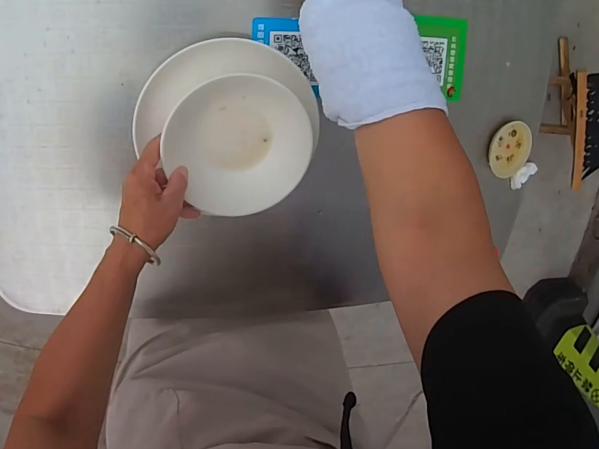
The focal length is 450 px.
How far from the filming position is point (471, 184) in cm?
32.9

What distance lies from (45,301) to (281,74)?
1.594 feet

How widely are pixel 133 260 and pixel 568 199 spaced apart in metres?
1.64

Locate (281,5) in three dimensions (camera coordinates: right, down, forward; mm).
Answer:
(-15, -259, 493)

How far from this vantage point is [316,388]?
655mm

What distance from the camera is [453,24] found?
565 mm

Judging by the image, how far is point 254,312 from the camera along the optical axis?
749mm

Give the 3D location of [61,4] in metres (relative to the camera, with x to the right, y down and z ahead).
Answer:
(-0.265, -0.242, 0.409)

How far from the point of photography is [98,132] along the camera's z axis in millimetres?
504

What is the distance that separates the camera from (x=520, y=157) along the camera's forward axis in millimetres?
703

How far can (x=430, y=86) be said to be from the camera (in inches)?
13.71

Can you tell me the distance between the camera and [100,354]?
387mm

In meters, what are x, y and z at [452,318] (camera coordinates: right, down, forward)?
(0.099, 0.063, 0.276)

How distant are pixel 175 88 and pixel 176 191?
0.12 meters

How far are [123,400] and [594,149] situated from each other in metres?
1.26

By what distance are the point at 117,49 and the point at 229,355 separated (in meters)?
0.48

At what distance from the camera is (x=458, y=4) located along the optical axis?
1.808 feet
